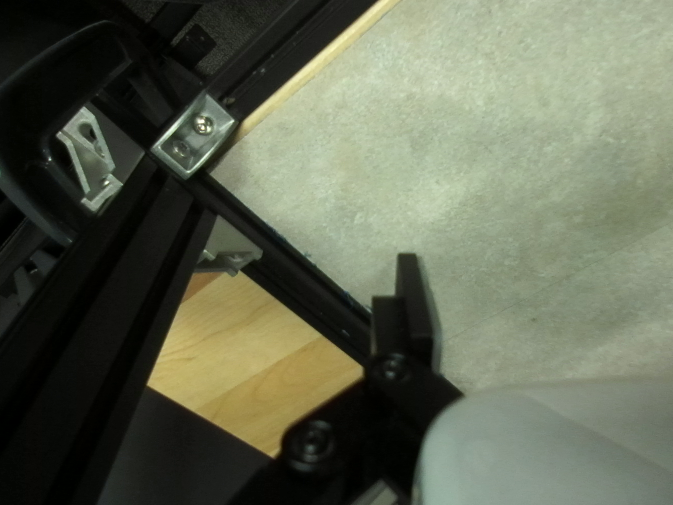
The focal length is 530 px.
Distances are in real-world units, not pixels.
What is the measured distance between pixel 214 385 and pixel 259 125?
0.629 ft

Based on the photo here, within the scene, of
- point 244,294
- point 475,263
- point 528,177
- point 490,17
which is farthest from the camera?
point 244,294

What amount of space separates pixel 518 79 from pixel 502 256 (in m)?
0.094

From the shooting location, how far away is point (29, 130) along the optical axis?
0.800 ft

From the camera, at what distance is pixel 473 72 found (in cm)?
21.8

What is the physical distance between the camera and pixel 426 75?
0.219m

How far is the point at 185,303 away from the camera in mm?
307

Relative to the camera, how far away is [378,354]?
0.366ft

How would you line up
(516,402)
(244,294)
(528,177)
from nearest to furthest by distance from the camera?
1. (516,402)
2. (528,177)
3. (244,294)

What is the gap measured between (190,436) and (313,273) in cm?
39.8

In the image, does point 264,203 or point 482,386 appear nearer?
point 264,203

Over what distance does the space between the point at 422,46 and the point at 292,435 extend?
0.170 meters

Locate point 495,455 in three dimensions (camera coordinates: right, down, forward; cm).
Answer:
(2.1, 2.7, 7.0)

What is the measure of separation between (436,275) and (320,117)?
0.356 ft

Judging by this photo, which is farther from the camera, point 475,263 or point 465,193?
point 475,263

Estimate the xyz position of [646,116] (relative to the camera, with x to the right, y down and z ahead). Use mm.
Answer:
(135, -59, 227)

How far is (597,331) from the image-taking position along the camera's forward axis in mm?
310

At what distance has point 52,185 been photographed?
244 millimetres

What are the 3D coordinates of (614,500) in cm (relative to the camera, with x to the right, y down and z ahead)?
(3.4, 3.0, 6.3)

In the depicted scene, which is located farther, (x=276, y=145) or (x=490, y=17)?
(x=276, y=145)

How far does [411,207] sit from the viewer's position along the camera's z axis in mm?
260

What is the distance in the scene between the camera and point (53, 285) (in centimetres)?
16.4

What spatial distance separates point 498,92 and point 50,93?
213mm
